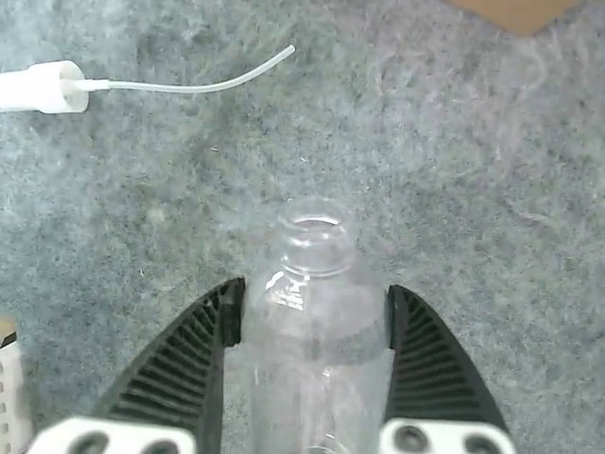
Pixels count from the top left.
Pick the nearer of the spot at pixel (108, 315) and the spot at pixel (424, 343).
The spot at pixel (424, 343).
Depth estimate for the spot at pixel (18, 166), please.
21.9 centimeters from the camera.
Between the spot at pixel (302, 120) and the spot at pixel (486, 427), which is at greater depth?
The spot at pixel (302, 120) is further.
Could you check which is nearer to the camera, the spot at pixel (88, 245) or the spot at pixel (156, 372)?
The closer one is the spot at pixel (156, 372).
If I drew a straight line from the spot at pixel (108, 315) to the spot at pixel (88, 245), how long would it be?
My estimate is 3.8 centimeters.
